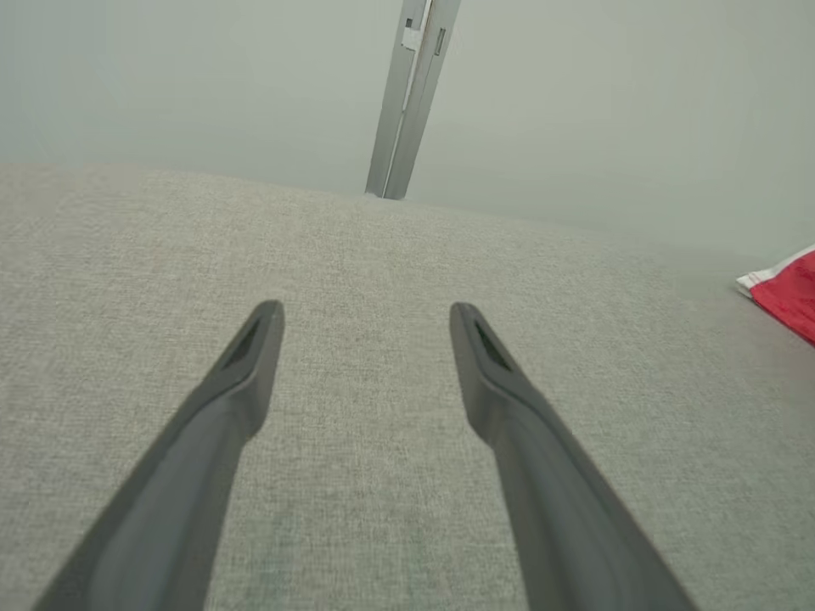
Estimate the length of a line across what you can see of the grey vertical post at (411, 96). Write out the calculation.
True size ≈ 7.5 cm
Endpoints: (385, 89), (431, 101)
Size in the image = √((431 - 385)² + (101 - 89)²) = 48 px
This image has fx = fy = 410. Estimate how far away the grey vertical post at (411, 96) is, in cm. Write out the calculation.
Depth = focal length · true size / size in the image = 410 · 7.5 / 48 = 64.1 cm
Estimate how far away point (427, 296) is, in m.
0.27
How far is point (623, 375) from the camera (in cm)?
24.1
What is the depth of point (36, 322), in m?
0.20
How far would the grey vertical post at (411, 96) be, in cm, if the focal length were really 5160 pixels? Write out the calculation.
Depth = focal length · true size / size in the image = 5160 · 7.5 / 48 = 806.2 cm
